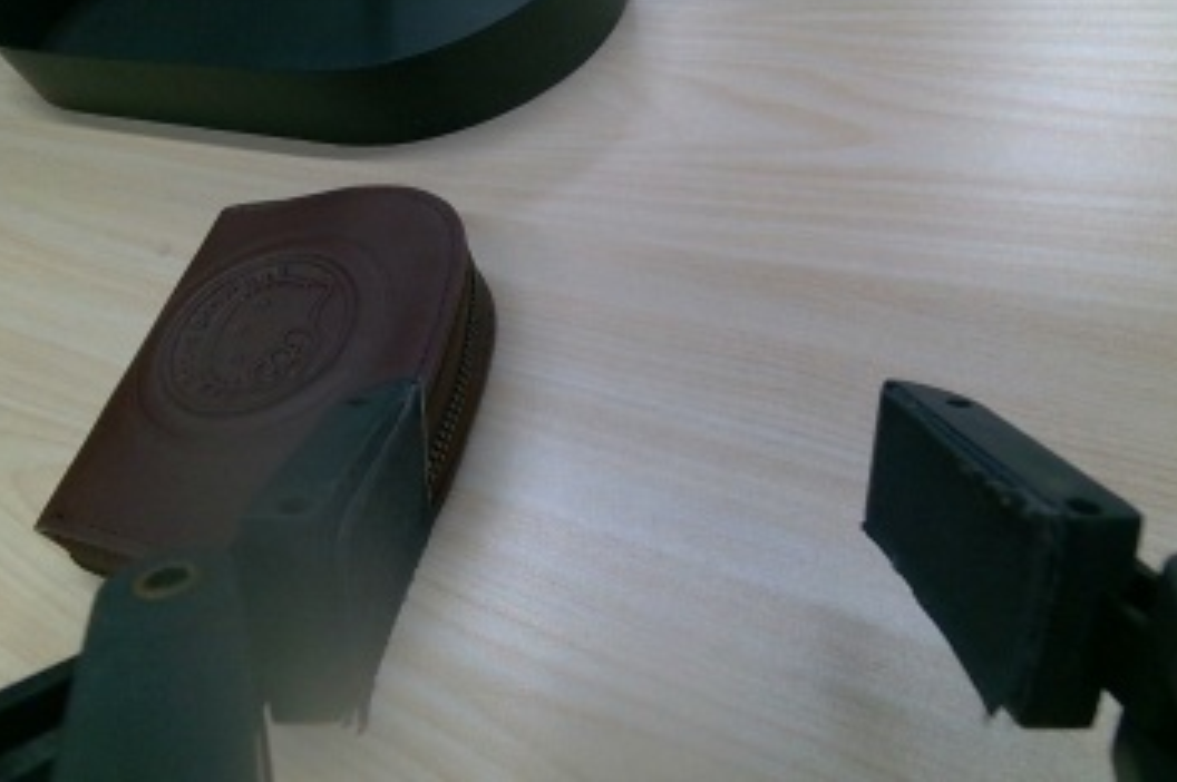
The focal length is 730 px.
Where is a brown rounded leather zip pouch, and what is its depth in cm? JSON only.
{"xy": [326, 305], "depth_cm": 17.1}
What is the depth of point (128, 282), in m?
0.23
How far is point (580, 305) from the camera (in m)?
0.19
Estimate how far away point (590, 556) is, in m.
0.15
